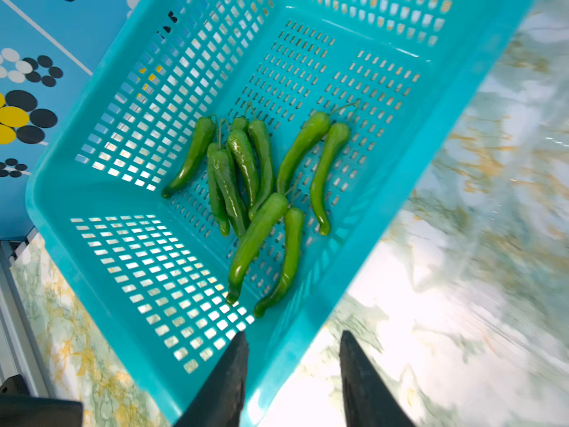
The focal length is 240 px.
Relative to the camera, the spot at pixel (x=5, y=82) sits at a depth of 0.28 m.
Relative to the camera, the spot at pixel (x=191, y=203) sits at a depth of 0.29 m.
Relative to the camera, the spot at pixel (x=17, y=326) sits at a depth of 0.34 m.
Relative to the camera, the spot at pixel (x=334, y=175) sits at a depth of 0.24 m.
